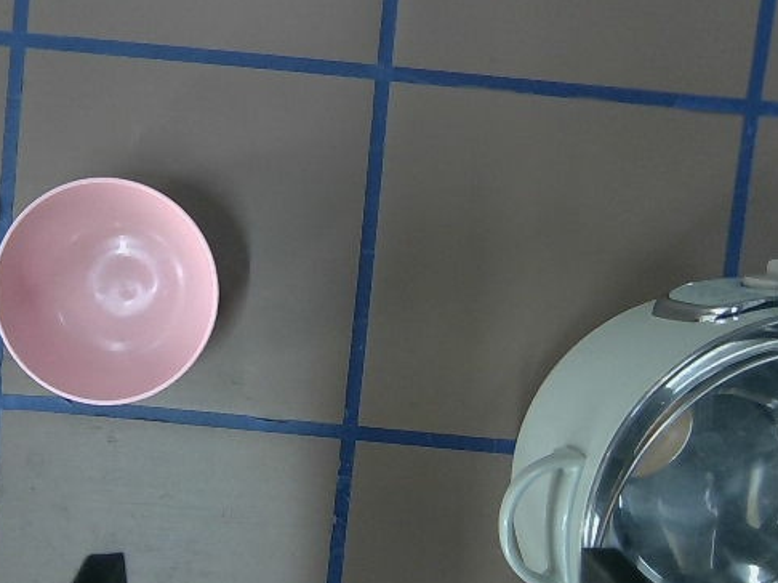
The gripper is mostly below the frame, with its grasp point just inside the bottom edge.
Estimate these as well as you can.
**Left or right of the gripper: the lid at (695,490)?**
right

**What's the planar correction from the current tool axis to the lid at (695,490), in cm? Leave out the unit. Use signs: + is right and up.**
23.7, -9.0

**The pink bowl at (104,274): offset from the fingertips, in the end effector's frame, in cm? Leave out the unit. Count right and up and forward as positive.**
-13.3, 4.1, 32.8

